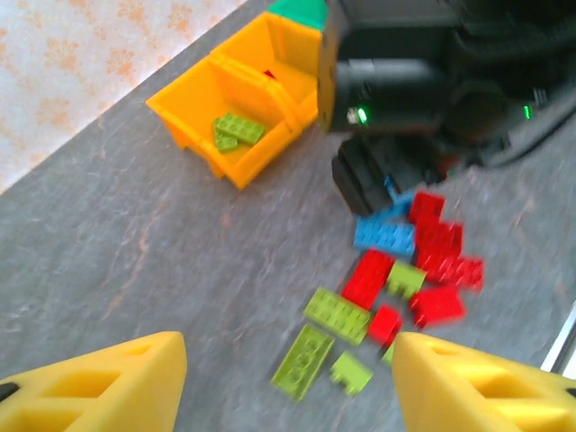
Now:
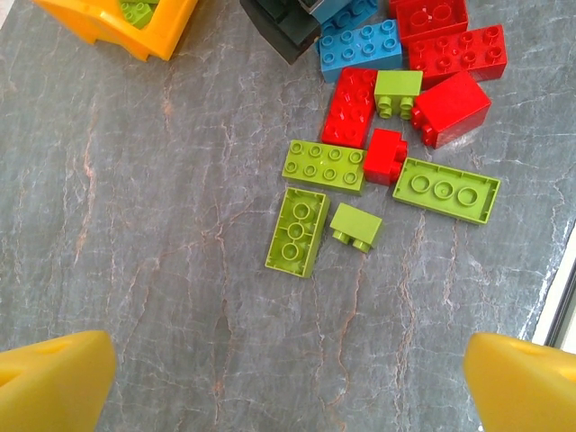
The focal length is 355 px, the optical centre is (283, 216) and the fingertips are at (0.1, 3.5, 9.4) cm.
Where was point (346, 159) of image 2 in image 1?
[355, 316]
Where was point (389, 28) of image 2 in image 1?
[409, 230]
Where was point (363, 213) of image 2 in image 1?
[359, 365]
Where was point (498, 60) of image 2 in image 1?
[477, 284]
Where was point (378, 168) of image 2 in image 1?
[378, 334]
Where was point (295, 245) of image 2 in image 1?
[299, 372]
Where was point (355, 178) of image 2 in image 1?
[357, 333]
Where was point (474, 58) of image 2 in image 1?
[462, 276]
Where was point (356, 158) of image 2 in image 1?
[363, 319]
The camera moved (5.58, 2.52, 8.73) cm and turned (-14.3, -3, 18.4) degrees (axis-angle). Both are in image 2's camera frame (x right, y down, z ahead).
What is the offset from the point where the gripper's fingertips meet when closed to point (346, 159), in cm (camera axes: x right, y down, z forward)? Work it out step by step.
Match in image 1: (355, 316)
Lens distortion: small
Without the rotation = (355, 316) rotated by (14.3, 3, -18.4) degrees = (386, 197)
Disparity in x = 386 - 346 = 40 px
Pixels from centre = 386 - 283 = 103 px
Depth = (focal length × move right - pixels from centre × move ahead) / disparity = (355 × 5.58 - 103 × 8.73) / 40 = (1980.9 - 899.19) / 40 = 1081.71 / 40 = 27.0 cm
Right of the camera = (x - centre x) × depth / focal length = (346 - 283) × 27.0 / 355 = 4.8 cm
Down from the camera = (y - centre y) × depth / focal length = (159 - 216) × 27.0 / 355 = -4.3 cm
From the fingertips = (right, down, depth) - fingertips = (4.8, -4.3, 27.0) - (0.1, 3.5, 9.4) = (4.7, -7.8, 17.6) cm
Would the fingertips close on that exact spot? no
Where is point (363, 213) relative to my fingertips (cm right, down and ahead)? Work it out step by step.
Match in image 1: (359, 365)
Lens distortion: small
Without the rotation = (359, 365) rotated by (14.3, 3, -18.4) degrees = (401, 239)
Disparity in x = 401 - 363 = 38 px
Pixels from centre = 401 - 283 = 118 px
Depth = (focal length × move right - pixels from centre × move ahead) / disparity = (355 × 5.58 - 118 × 8.73) / 38 = (1980.9 - 1030.14) / 38 = 950.76 / 38 = 25.0 cm
Right of the camera = (x - centre x) × depth / focal length = (363 - 283) × 25.0 / 355 = 5.6 cm
Down from the camera = (y - centre y) × depth / focal length = (213 - 216) × 25.0 / 355 = -0.2 cm
From the fingertips = (right, down, depth) - fingertips = (5.6, -0.2, 25.0) - (0.1, 3.5, 9.4) = (5.5, -3.7, 15.6) cm
Would the fingertips close on that exact spot? no
